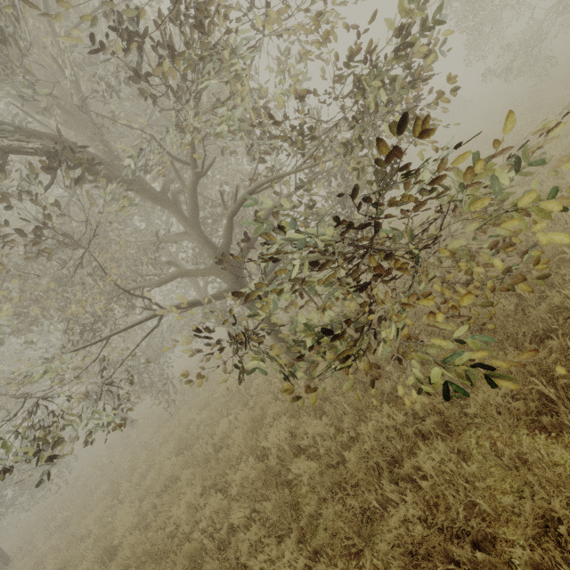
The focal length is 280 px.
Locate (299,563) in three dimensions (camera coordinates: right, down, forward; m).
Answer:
(0.17, 3.19, 3.26)

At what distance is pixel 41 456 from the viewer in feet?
11.9

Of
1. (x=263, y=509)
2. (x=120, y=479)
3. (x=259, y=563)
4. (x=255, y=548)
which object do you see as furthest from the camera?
(x=120, y=479)

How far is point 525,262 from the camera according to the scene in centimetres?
518

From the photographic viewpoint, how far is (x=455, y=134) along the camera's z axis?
58.7 feet

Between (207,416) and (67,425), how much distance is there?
5.90 meters

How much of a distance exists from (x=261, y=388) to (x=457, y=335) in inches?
236

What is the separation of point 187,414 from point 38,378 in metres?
8.19

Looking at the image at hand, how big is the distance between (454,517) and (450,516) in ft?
0.17

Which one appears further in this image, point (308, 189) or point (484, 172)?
point (308, 189)

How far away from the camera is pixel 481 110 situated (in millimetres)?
18125

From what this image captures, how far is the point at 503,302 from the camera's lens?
13.7ft

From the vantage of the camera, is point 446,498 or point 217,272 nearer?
point 446,498

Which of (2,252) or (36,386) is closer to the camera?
(2,252)

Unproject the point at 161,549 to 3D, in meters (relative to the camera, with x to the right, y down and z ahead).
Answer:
(-2.33, 5.00, 5.38)

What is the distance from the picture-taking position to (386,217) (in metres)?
2.48

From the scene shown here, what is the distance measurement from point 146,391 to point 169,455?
10.5ft

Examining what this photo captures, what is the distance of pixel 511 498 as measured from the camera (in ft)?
8.50

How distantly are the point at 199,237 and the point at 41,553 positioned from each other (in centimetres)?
1268

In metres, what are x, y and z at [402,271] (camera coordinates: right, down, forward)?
(0.96, -0.11, 2.34)

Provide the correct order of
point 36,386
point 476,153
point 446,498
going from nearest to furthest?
point 476,153 < point 446,498 < point 36,386

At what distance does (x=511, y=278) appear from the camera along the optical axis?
4.09m

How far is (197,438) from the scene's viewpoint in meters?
9.20
